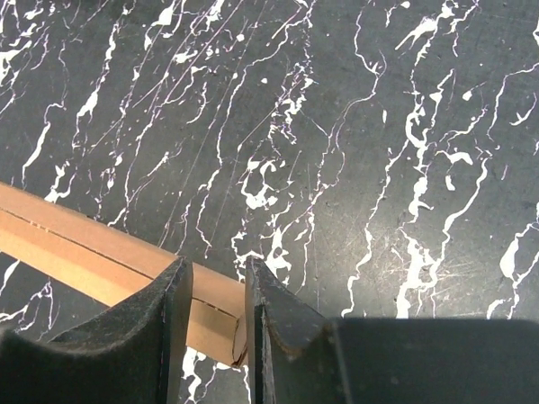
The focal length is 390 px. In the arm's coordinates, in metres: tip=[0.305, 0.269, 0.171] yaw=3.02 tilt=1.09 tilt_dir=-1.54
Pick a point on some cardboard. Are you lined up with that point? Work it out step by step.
Cardboard: pixel (85, 254)
Spot straight below the gripper: (282, 282)
Gap right in the picture ≈ -0.071 m
Gap up in the picture ≈ 0.009 m
Picture right, in the arm's axes = (cos(yaw), sin(yaw)) = (cos(3.02), sin(3.02)) = (-0.993, 0.121)
Picture up, in the arm's axes = (-sin(yaw), cos(yaw)) = (-0.121, -0.993)
Move = gap right · picture right + gap up · picture up = -0.071 · (-0.993, 0.121) + 0.009 · (-0.121, -0.993) = (0.069, -0.018) m
New position = tip + move = (0.305, 0.269) + (0.069, -0.018) = (0.374, 0.251) m
Distance to move = √(0.069² + (-0.018)²) = 0.071 m
Lined up (within 0.02 m)? 0.071 ≥ 0.02, so no
